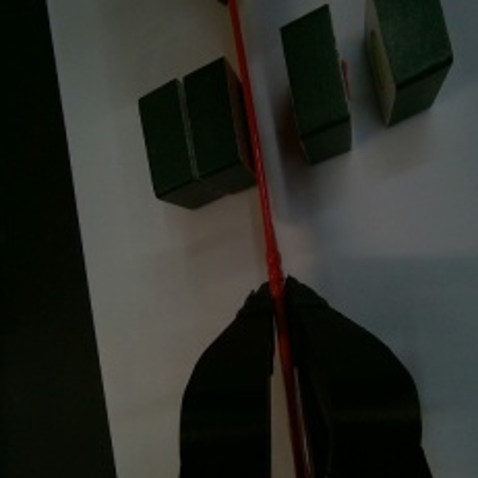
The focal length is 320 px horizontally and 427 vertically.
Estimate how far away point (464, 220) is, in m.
0.155
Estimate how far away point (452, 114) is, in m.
0.156
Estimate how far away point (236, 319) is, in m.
0.106
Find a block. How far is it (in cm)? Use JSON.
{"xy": [319, 92], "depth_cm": 13.1}
